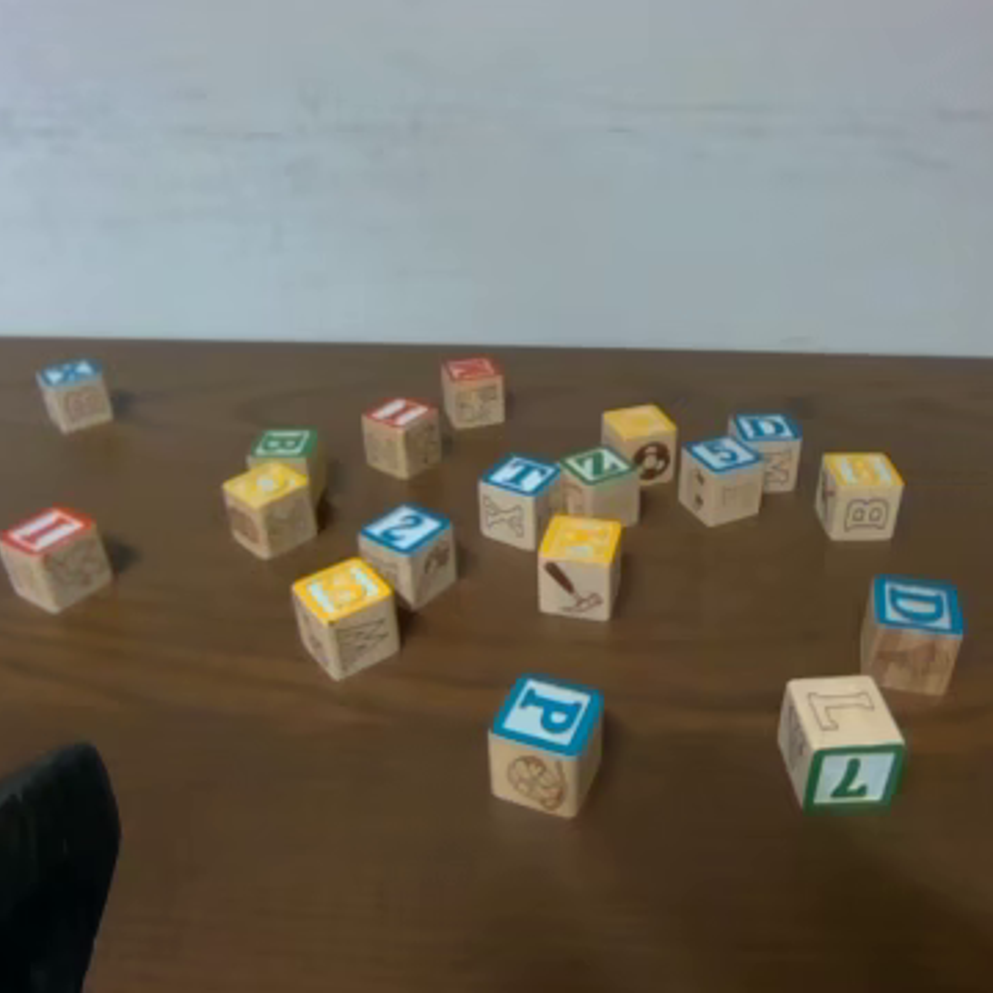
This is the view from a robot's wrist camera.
**In this image, is the blue-edged cube near <911, 635> narrower than 10mm?**
No

**I'd like the distance from the camera to the blue-edged cube near <911, 635>. Report lengths in millimeters. Just the number.**
325

**Tell which is farther away: the block near <544, 740> or the yellow-faced cube near <343, 597>.**
yellow-faced cube

